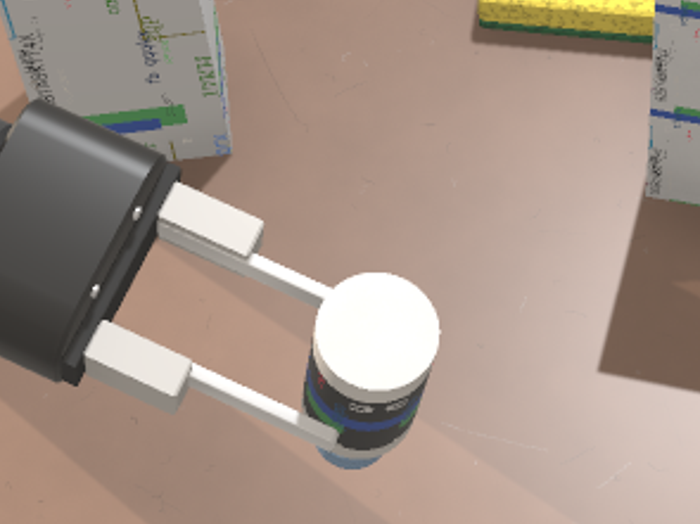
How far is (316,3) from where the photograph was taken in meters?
1.304

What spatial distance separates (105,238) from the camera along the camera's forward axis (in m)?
0.896

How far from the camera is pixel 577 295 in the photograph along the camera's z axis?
120.4 centimetres

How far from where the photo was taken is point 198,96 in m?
1.213

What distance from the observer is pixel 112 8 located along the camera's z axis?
1145 mm

